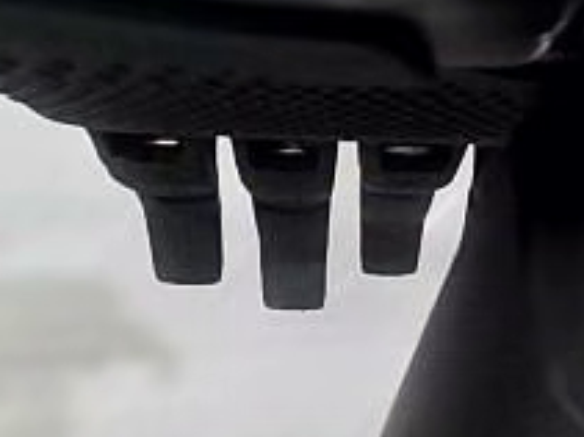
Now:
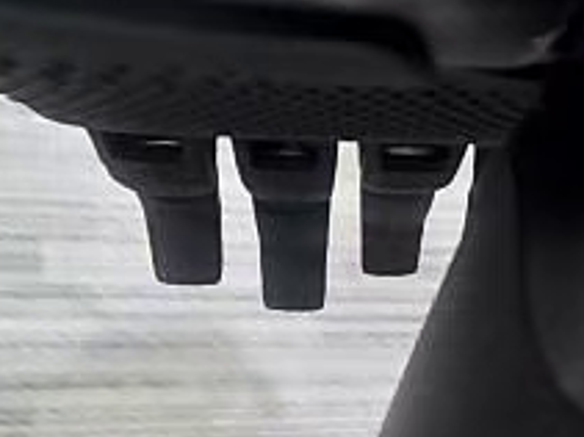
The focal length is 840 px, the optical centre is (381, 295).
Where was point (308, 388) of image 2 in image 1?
[240, 380]
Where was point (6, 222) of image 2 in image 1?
out of view
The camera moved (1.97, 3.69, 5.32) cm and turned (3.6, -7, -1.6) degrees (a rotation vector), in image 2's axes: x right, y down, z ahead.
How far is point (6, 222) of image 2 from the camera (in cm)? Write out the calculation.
In image 1: out of view, so can't triangulate
Estimated depth ~ 56.9 cm
